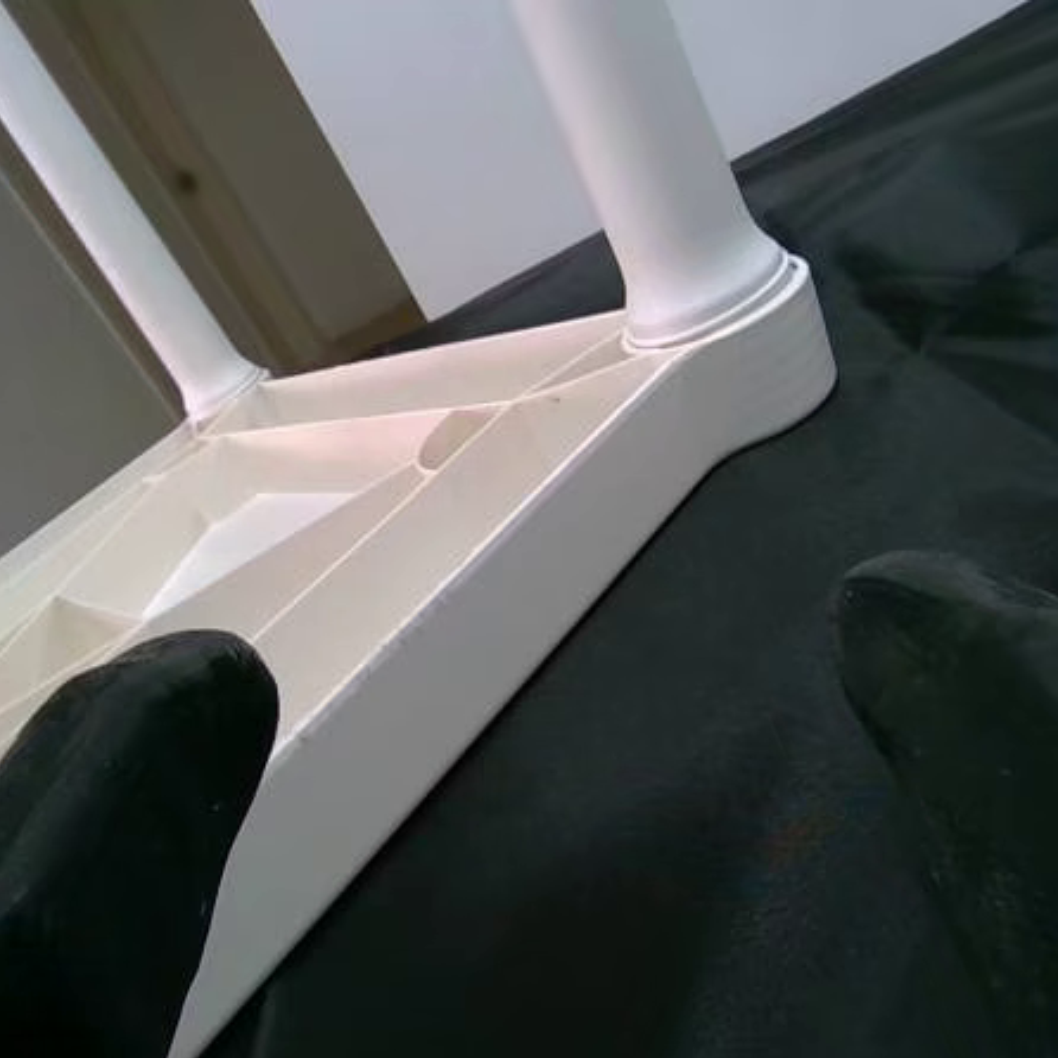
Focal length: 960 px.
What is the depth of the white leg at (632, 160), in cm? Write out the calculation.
Actual size: about 3.5 cm
Edge pixels: (585, 177), (715, 132)
Apparent size = sqrt((715 - 585)^2 + (177 - 132)^2) = 138 px
Distance = focal length * actual size / apparent size = 960 * 3.5 / 138 = 24.3 cm
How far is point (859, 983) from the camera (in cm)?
13.6
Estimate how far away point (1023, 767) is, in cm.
7.0
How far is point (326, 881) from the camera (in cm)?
19.5
